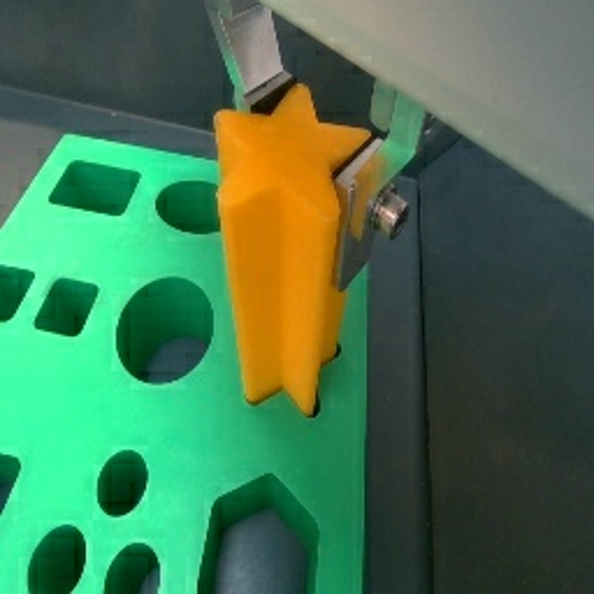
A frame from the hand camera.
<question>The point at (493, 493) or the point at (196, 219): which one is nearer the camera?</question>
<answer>Should be the point at (493, 493).</answer>
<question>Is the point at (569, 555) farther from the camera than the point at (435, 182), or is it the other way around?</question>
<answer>Looks like the point at (435, 182).</answer>
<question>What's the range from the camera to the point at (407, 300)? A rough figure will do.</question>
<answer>The depth is 29 centimeters.</answer>
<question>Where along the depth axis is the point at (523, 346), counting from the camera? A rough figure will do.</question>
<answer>Around 21 centimeters.</answer>
